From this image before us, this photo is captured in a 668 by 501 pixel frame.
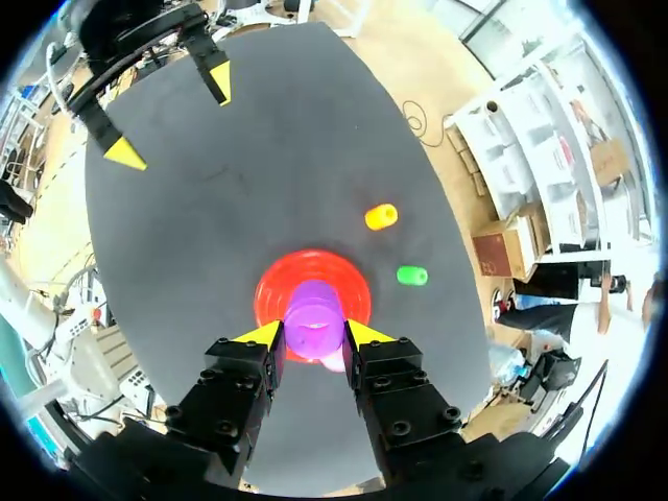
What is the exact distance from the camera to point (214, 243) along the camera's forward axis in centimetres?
30.5

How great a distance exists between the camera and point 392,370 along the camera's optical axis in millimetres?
76

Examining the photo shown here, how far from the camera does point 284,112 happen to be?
331 mm

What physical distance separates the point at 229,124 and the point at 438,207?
1.332ft

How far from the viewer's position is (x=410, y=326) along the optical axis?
1.150 feet

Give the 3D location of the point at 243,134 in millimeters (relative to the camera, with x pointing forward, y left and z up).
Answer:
(319, 129, 182)

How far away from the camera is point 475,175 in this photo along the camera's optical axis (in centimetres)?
123.9

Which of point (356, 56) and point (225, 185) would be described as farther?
point (356, 56)

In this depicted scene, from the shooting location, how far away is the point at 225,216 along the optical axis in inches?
12.19

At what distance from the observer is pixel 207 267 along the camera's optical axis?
0.301m

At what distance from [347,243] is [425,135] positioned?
51.83 inches

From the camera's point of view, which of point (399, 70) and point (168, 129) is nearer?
point (168, 129)

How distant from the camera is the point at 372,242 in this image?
345mm

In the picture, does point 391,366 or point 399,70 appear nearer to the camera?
point 391,366

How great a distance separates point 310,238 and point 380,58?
1743 millimetres

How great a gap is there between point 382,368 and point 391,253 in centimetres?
29.1

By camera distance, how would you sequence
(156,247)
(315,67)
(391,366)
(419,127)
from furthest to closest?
(419,127) → (315,67) → (156,247) → (391,366)

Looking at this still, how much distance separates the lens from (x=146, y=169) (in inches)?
11.26

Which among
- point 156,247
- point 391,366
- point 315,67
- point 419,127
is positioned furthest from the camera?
point 419,127

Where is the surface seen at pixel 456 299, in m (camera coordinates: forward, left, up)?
(0.370, -0.267, -0.110)

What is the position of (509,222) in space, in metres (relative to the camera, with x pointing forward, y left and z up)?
(1.015, -1.188, 0.133)

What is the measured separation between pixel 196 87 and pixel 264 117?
0.591 feet

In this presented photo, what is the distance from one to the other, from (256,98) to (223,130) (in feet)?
0.282
